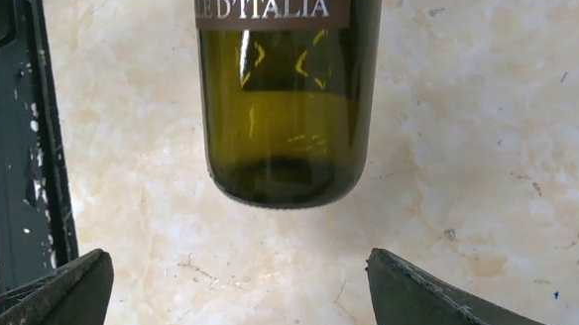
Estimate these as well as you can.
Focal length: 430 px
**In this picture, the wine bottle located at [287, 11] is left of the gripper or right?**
right

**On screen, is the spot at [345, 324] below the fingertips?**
yes

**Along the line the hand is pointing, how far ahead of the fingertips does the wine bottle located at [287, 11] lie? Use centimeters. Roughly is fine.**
6 cm

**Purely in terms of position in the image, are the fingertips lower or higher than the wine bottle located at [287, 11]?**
lower

